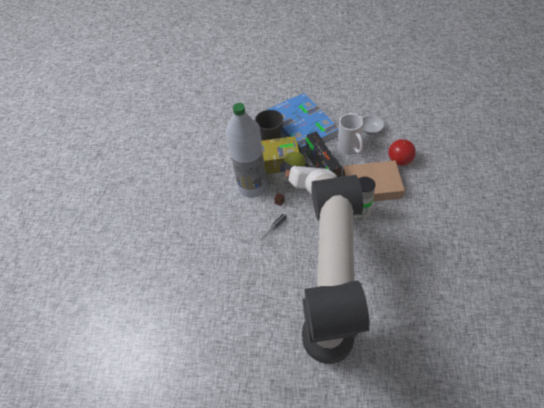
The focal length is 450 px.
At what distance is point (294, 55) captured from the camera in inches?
67.37

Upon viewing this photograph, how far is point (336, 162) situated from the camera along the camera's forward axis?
49.88 inches

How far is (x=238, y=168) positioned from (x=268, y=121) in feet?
0.929

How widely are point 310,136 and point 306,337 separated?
1.942 feet

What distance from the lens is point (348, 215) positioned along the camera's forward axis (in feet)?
3.133

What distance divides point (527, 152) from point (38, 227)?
4.821 feet

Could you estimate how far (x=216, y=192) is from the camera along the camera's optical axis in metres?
1.345

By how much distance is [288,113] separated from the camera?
1.481 metres

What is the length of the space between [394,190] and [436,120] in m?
0.361

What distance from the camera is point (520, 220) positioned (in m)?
1.207

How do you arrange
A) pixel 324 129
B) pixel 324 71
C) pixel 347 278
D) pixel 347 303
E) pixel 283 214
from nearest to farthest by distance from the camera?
1. pixel 347 303
2. pixel 347 278
3. pixel 283 214
4. pixel 324 129
5. pixel 324 71

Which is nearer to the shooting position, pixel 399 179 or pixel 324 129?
pixel 399 179

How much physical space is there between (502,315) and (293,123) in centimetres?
81.2

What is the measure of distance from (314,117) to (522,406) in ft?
3.167

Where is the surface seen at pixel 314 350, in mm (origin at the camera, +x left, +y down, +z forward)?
(-95, 329, 1010)

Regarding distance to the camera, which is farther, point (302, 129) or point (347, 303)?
point (302, 129)

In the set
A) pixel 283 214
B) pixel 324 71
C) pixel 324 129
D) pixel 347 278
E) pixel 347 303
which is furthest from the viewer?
pixel 324 71

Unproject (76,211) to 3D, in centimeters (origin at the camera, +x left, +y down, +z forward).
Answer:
(57.8, 2.2, 134.3)

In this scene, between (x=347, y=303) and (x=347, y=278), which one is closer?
(x=347, y=303)

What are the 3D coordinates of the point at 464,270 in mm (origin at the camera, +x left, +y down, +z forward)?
(-491, 169, 1133)

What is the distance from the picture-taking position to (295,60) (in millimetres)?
1694

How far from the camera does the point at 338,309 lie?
78.1 centimetres

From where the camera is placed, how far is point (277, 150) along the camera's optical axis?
1.343m
